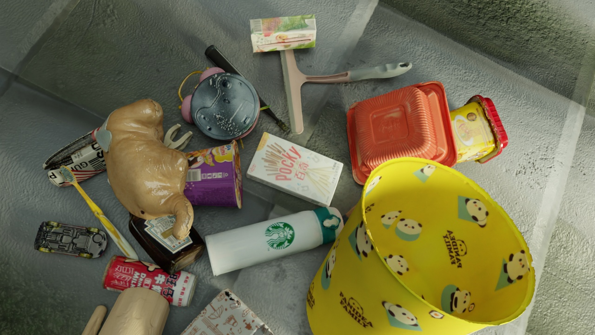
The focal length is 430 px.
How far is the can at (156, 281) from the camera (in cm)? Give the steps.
Edge pixels: (104, 271), (194, 292)
Actual size across the line of sight ≈ 14.3 cm
Size in pixels = √((194 - 104)² + (292 - 271)²) = 92 px
Depth = focal length · actual size / size in pixels = 430 · 14.3 / 92 = 66.8 cm
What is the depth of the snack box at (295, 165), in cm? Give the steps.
Edge pixels: (254, 154), (336, 186)
Actual size across the line of sight ≈ 15.7 cm
Size in pixels = √((336 - 254)² + (186 - 154)²) = 88 px
Depth = focal length · actual size / size in pixels = 430 · 15.7 / 88 = 76.7 cm
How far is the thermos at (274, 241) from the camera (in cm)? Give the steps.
Edge pixels: (208, 256), (343, 222)
Actual size across the line of sight ≈ 22.8 cm
Size in pixels = √((343 - 208)² + (256 - 222)²) = 139 px
Depth = focal length · actual size / size in pixels = 430 · 22.8 / 139 = 70.5 cm
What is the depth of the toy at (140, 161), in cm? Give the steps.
Edge pixels: (116, 109), (182, 239)
Actual size across the line of sight ≈ 21.4 cm
Size in pixels = √((182 - 116)² + (239 - 109)²) = 146 px
Depth = focal length · actual size / size in pixels = 430 · 21.4 / 146 = 63.0 cm
